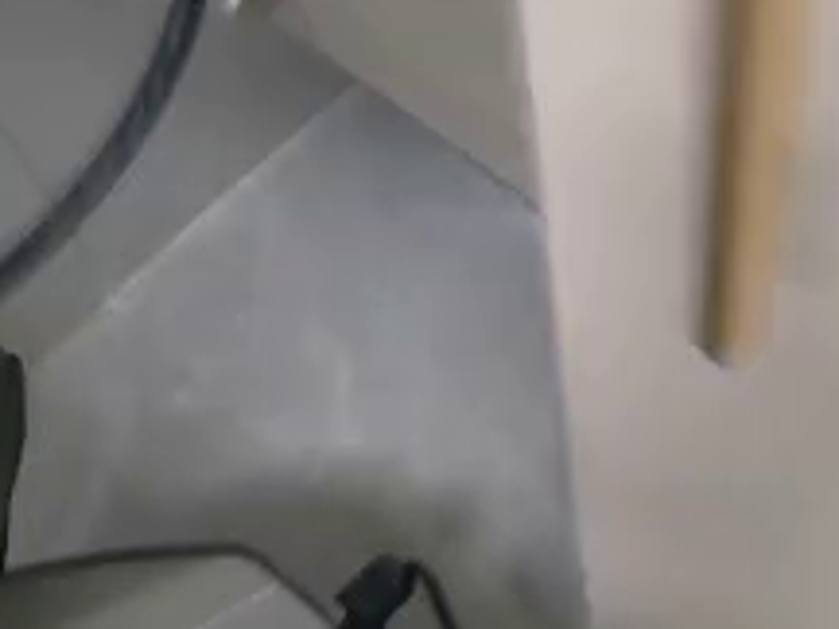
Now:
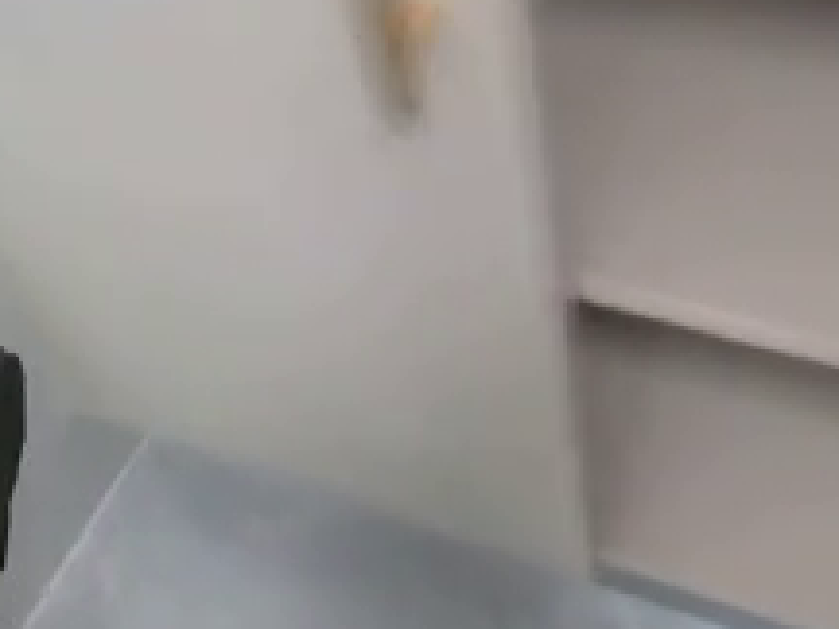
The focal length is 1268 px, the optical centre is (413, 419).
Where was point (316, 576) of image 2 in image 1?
[471, 278]
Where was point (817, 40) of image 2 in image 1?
out of view
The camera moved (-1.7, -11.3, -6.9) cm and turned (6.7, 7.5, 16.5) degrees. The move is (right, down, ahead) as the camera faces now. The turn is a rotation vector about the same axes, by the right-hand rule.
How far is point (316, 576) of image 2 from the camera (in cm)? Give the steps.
Match in image 1: (471, 278)
Lens distortion: small
Corrected for the turn = (471, 278) rotated by (-6.7, -7.5, -16.5) degrees = (286, 438)
Parallax in y = 438 - 576 = -138 px
Pixels from centre = 438 - 419 = 19 px
Depth = (focal length * move down - pixels from centre * move ahead) / parallax = (1268 * (-11.3) - 19 * (-6.9)) / (-138) = (-14328.4 - (-131.1)) / (-138) = -14197.3 / (-138) = 102.9 cm
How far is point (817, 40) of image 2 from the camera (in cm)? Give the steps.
Match in image 1: out of view, so can't triangulate
Depth by eye: about 65.1 cm
